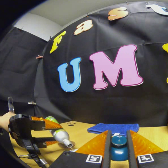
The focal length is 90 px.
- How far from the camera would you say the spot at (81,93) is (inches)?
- about 33.5 inches
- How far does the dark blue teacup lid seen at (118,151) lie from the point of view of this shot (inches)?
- about 3.1 inches
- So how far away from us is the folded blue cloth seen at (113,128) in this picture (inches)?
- about 22.5 inches
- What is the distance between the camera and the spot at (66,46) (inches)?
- about 45.6 inches
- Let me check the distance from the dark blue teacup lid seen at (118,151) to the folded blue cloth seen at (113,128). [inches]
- about 23.1 inches
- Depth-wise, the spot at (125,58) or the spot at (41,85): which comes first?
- the spot at (125,58)
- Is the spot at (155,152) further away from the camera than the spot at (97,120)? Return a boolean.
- false
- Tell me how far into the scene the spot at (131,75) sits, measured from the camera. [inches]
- about 21.4 inches
